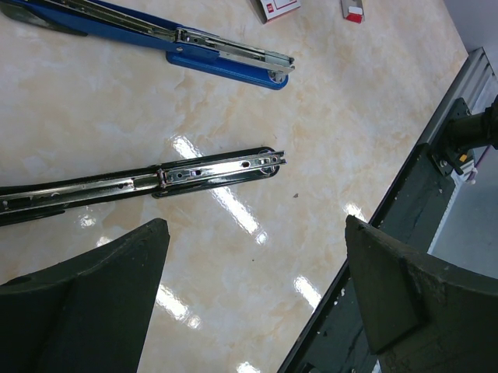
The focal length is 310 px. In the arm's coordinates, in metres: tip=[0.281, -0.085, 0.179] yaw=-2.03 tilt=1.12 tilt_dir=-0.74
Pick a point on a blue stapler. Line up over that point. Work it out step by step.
Blue stapler: at (192, 48)
Where the gripper would land: (169, 232)
Gap right in the image ~ 0.005 m
Gap up in the image ~ 0.180 m
Image right, in the arm's axes = (cos(yaw), sin(yaw)) = (cos(-2.03), sin(-2.03)) = (-0.443, -0.896)
Image up, in the arm's axes = (-sin(yaw), cos(yaw)) = (0.896, -0.443)
Move = gap right * image right + gap up * image up = 0.005 * (-0.443, -0.896) + 0.180 * (0.896, -0.443) = (0.159, -0.084) m
New position = tip + move = (0.281, -0.085) + (0.159, -0.084) = (0.440, -0.169) m
Length of the move = sqrt(0.159**2 + (-0.084)**2) = 0.180 m
Lined up before the move (within 0.02 m)? 0.180 >= 0.02, so no
